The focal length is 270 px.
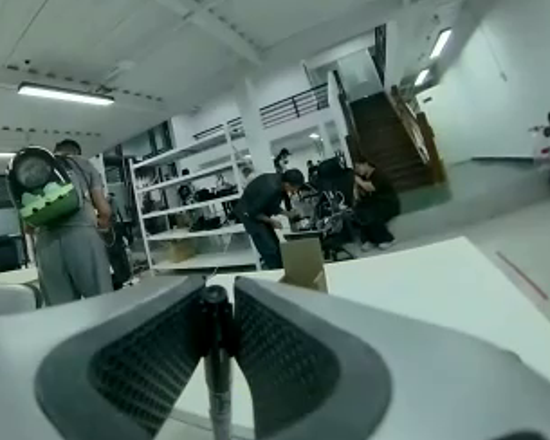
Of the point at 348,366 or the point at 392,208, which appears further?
the point at 392,208

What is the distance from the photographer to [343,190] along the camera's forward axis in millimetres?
2573

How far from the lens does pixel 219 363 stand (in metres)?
0.113

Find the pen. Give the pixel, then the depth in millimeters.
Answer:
(211, 375), 115 millimeters

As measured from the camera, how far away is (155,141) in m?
3.987

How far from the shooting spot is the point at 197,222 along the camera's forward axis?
12.276ft

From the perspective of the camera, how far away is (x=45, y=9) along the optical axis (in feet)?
4.121

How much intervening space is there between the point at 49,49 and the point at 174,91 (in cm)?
206.6

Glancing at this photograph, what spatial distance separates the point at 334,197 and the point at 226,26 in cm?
210.3

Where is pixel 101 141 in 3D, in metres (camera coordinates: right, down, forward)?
(-3.029, -1.276, 4.016)

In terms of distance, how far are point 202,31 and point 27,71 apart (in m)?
2.075

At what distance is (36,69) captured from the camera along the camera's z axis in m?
1.934

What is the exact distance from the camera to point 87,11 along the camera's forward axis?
1490 millimetres

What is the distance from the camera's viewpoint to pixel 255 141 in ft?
11.537

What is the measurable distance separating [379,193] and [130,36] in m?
3.122

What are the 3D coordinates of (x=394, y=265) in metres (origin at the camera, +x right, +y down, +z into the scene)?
(0.295, 0.120, 0.691)

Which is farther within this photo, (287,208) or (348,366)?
(287,208)
